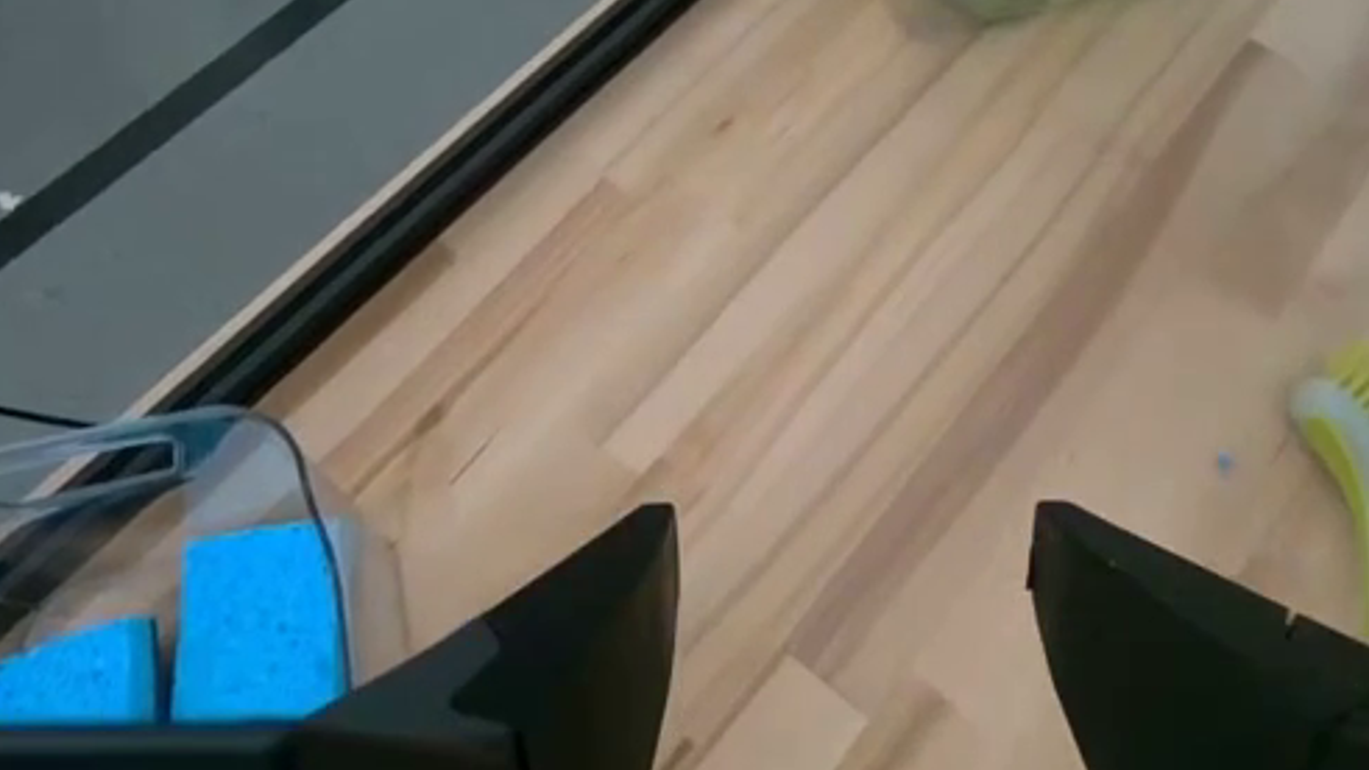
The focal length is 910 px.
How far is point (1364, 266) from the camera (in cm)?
44.7
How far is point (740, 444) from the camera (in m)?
0.401
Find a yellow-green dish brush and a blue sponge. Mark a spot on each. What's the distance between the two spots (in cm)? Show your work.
Yellow-green dish brush: pixel (1364, 411), depth ≈ 38.5 cm
Blue sponge: pixel (260, 623), depth ≈ 34.7 cm
Gap across the image ≈ 46.0 cm
Depth gap = 38.5 - 34.7 = 3.8 cm
Distance = sqrt(gap across the image^2 + depth gap^2) = sqrt(46.0^2 + 3.8^2) = 46.2 cm
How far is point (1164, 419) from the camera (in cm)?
41.3
